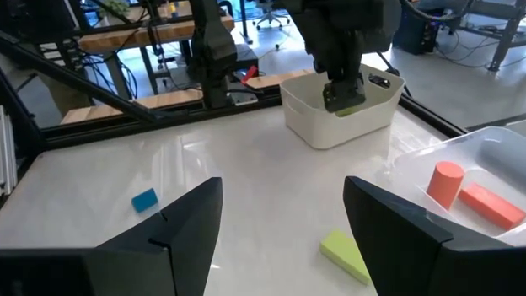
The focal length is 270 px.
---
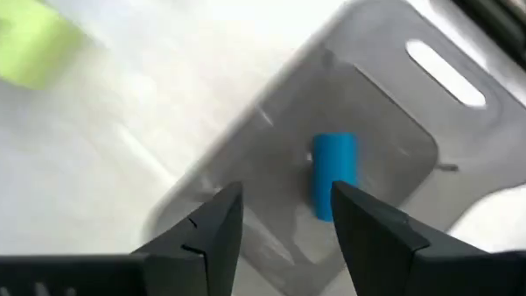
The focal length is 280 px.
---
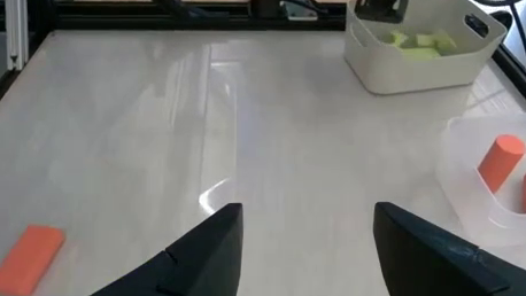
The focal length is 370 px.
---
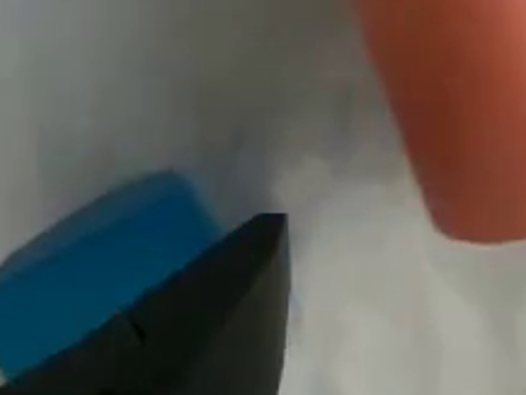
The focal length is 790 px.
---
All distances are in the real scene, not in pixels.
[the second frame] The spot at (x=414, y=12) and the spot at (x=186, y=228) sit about 26cm from each other.
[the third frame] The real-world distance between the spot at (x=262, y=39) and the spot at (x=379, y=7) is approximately 25cm.
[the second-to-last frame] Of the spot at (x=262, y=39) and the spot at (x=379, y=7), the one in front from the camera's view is the spot at (x=379, y=7).
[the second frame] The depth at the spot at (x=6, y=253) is 24cm.
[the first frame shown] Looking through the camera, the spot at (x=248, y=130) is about 53cm away.
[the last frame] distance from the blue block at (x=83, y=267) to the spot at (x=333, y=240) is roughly 4cm
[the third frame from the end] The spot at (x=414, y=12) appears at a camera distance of 24cm.
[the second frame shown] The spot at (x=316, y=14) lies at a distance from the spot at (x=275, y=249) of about 20cm.
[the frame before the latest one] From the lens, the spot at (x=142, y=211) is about 38cm away.
